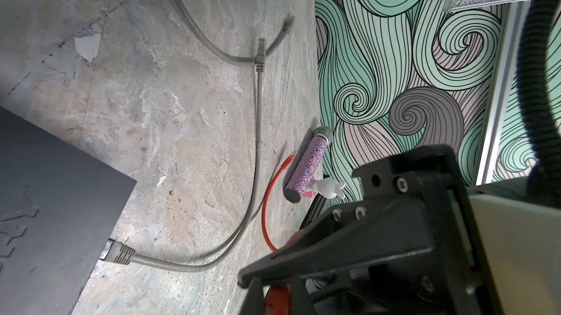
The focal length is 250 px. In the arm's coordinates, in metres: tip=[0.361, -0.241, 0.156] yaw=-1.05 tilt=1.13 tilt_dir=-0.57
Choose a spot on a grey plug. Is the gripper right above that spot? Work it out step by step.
Grey plug: pixel (118, 252)
Spot straight below the gripper: (87, 232)
Error right in the picture ≈ 0.023 m
Error up in the picture ≈ -0.022 m
Picture right, in the arm's axes = (cos(yaw), sin(yaw)) = (cos(-1.05), sin(-1.05)) = (0.498, -0.867)
Picture up, in the arm's axes = (-sin(yaw), cos(yaw)) = (0.867, 0.498)
Move = error right × picture right + error up × picture up = 0.023 × (0.498, -0.867) + (-0.022) × (0.867, 0.498) = (-0.008, -0.031) m
New position = tip + move = (0.361, -0.241) + (-0.008, -0.031) = (0.353, -0.272) m
Length of the move = √((-0.008)² + (-0.031)²) = 0.032 m
Lined up (within 0.02 m)? 0.032 ≥ 0.02, so no
